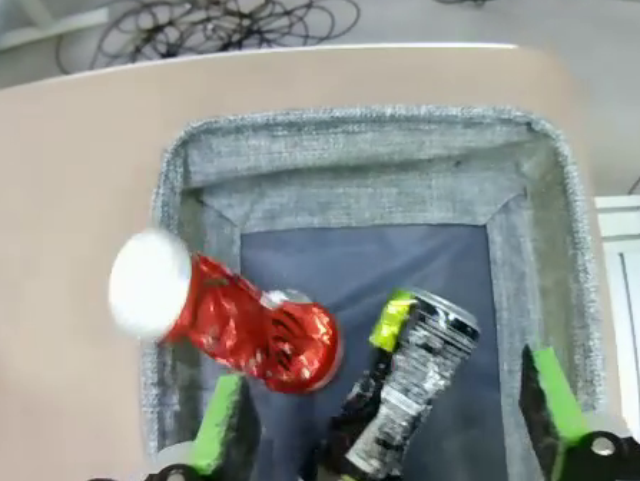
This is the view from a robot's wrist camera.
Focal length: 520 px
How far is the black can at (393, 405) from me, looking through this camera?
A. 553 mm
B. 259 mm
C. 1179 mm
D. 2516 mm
B.
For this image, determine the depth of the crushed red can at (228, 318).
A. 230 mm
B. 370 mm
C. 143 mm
A.
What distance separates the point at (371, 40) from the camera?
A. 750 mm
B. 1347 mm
B.
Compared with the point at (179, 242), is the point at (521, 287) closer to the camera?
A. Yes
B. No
B.
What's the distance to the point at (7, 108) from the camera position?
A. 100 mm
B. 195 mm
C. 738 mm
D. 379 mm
D.
